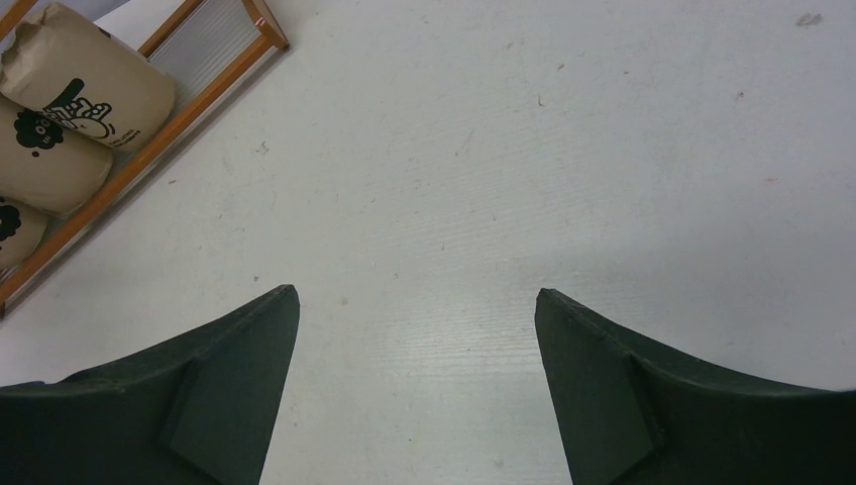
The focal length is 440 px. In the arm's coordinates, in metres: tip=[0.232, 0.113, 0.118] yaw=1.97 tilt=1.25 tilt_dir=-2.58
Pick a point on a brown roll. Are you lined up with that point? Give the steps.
Brown roll: at (76, 76)
Spot straight below the gripper: (511, 337)
Error right in the image ≈ -0.354 m
Error up in the image ≈ 0.237 m
Image right, in the arm's axes = (cos(yaw), sin(yaw)) = (cos(1.97), sin(1.97)) = (-0.389, 0.921)
Image up, in the arm's axes = (-sin(yaw), cos(yaw)) = (-0.921, -0.389)
Move = error right × image right + error up × image up = -0.354 × (-0.389, 0.921) + 0.237 × (-0.921, -0.389) = (-0.081, -0.418) m
Target = tip + move = (0.232, 0.113) + (-0.081, -0.418) = (0.151, -0.305) m
Distance to move = √((-0.081)² + (-0.418)²) = 0.426 m
Lined up (within 0.02 m)? 0.426 ≥ 0.02, so no
